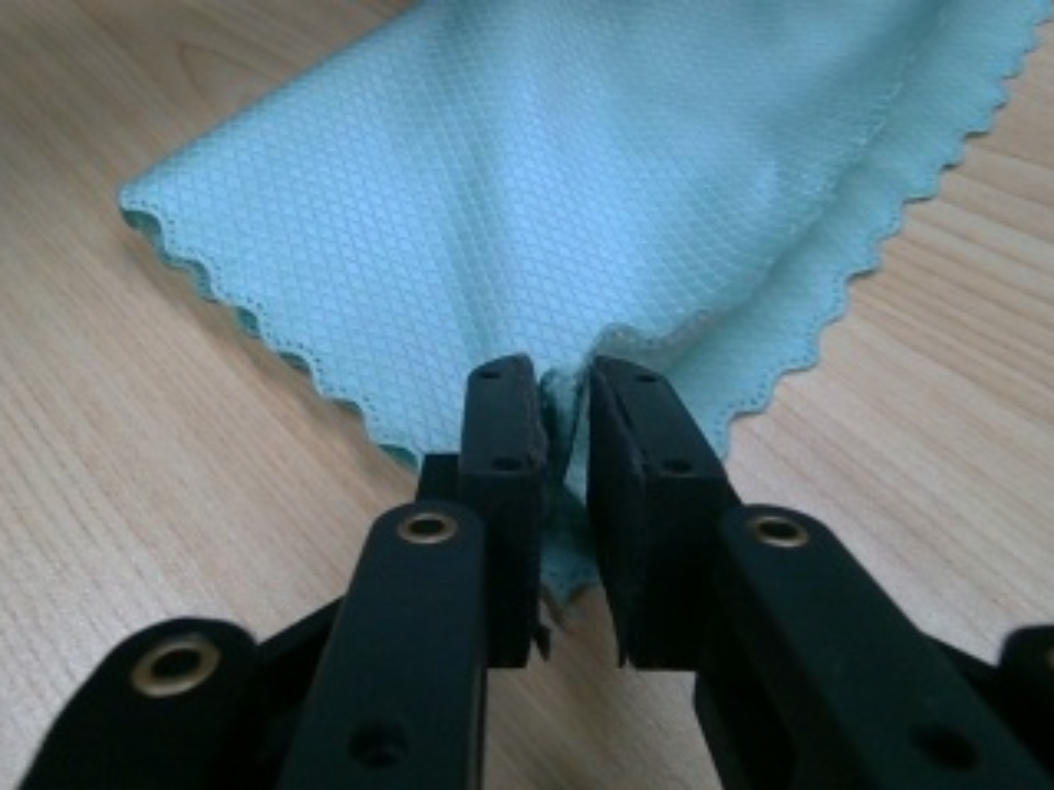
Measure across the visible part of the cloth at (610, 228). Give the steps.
True size ≈ 15.1 cm
Edge pixels: (139, 228), (897, 228)
Size in pixels = 897 - 139 = 758 px
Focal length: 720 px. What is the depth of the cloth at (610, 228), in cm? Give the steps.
Distance = focal length · true size / size in pixels = 720 · 15.1 / 758 = 14.3 cm
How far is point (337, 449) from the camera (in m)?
0.12
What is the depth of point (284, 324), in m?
0.12
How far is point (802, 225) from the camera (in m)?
0.14
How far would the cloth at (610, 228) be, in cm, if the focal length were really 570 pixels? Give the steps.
Distance = focal length · true size / size in pixels = 570 · 15.1 / 758 = 11.4 cm
